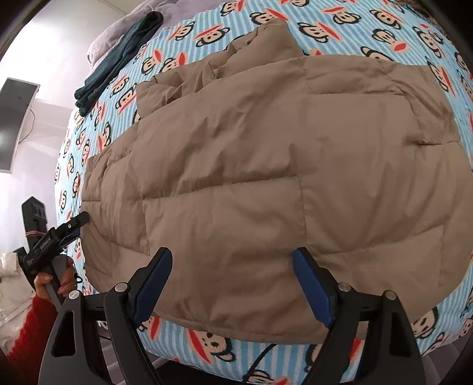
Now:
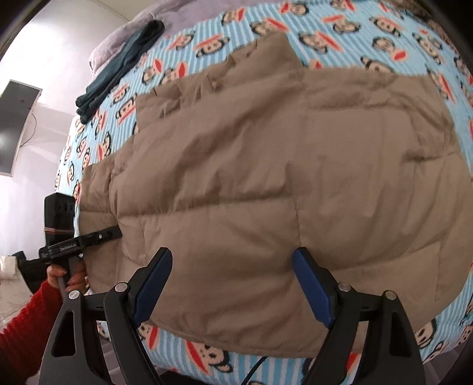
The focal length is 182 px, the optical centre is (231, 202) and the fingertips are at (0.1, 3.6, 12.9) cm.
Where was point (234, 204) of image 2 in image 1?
[238, 184]
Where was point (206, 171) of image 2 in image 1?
[211, 153]
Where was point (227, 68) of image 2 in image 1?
[228, 56]
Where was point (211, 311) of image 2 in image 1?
[215, 296]
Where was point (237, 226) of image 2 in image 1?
[241, 206]
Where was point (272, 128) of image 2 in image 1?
[274, 111]
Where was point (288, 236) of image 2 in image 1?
[293, 216]
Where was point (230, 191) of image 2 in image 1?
[234, 171]
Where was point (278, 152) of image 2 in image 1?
[281, 133]
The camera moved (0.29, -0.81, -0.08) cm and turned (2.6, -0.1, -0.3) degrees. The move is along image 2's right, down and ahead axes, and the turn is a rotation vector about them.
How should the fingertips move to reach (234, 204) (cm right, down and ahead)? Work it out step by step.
Match in image 1: (238, 184)
Lens distortion: small
Without the rotation = (238, 184) rotated by (-2.6, 0.1, 0.3) degrees = (238, 192)
Shift in y = 192 - 204 = -12 px
Pixels from centre = 192 - 202 = -10 px
Depth = (focal length * move down - pixels from centre * move ahead) / shift = (182 * (-0.81) - (-10) * (-0.08)) / (-12) = (-147.42 - 0.8) / (-12) = -148.22 / (-12) = 12.4 cm
Right of the camera = (x - centre x) * depth / focal length = (234 - 231) * 12.4 / 182 = 0.2 cm
Down from the camera = (y - centre y) * depth / focal length = (204 - 202) * 12.4 / 182 = 0.1 cm
Offset = (right, down, depth) - fingertips = (0.2, 0.1, 12.4) - (0.1, 3.6, 12.9) = (0.1, -3.5, -0.5) cm
Between the fingers? no
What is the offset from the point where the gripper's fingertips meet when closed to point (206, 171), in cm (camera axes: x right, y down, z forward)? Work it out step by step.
Match in image 1: (211, 153)
Lens distortion: small
Without the rotation = (211, 153) rotated by (-2.6, 0.1, 0.3) degrees = (212, 162)
Shift in y = 162 - 171 = -9 px, too small to triangulate
Depth ≈ 13.9 cm
Right of the camera = (x - centre x) * depth / focal length = (206 - 231) * 13.9 / 182 = -1.9 cm
Down from the camera = (y - centre y) * depth / focal length = (171 - 202) * 13.9 / 182 = -2.4 cm
Offset = (right, down, depth) - fingertips = (-1.9, -2.4, 13.9) - (0.1, 3.6, 12.9) = (-2.0, -6.0, 1.0) cm
Between the fingers? no
